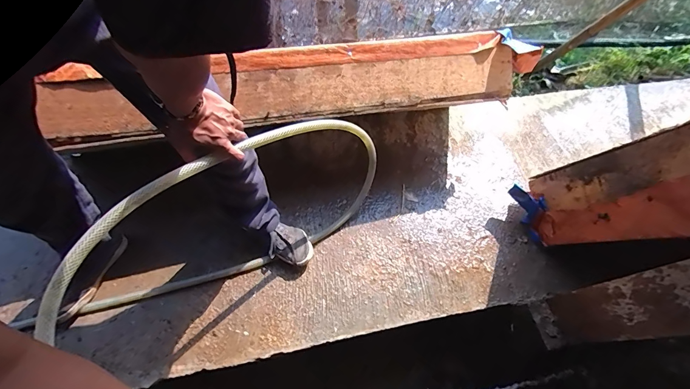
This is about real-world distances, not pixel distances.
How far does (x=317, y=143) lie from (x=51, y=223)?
74.4 cm

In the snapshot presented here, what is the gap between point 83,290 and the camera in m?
0.90

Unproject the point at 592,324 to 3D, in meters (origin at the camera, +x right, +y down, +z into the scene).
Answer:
(0.589, 0.308, 0.806)

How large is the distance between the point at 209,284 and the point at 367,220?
48.9 centimetres

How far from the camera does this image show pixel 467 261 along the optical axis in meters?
1.00

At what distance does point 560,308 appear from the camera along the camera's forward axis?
2.928 ft

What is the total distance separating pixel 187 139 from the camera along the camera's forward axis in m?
0.56

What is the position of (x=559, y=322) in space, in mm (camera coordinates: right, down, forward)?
(566, 337, 894)

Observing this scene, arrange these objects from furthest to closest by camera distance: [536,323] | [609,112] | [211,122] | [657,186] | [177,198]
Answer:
[609,112], [177,198], [536,323], [657,186], [211,122]

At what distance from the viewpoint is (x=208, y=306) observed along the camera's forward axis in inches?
36.15

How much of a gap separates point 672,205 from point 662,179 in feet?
0.17

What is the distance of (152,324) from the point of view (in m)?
0.89

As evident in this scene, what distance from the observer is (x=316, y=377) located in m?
0.93

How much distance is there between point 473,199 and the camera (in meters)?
1.09

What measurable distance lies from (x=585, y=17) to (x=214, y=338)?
9.115 ft

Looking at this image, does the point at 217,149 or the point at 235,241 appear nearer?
the point at 217,149

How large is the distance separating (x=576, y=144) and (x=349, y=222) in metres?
0.86

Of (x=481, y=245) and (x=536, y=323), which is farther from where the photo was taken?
(x=481, y=245)

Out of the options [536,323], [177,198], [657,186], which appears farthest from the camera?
[177,198]

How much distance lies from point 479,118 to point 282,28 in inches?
52.87

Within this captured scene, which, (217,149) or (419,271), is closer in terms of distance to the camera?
(217,149)

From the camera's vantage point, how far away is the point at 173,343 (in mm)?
876

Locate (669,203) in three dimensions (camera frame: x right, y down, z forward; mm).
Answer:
(617, 18, 645)
